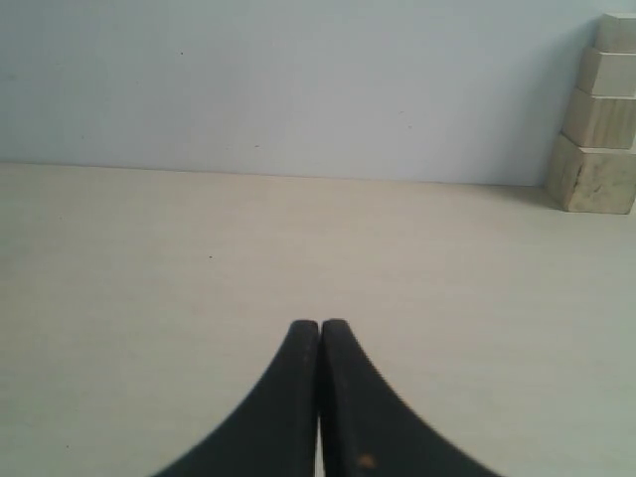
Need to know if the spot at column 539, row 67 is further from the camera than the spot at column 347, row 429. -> Yes
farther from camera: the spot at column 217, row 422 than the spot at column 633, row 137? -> No
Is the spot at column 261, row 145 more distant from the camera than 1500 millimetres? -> No
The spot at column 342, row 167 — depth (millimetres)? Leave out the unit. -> 677
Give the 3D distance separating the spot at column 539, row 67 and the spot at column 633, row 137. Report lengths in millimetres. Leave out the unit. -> 134
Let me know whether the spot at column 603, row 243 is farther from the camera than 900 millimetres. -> No
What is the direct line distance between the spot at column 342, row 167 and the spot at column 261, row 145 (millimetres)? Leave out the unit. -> 114
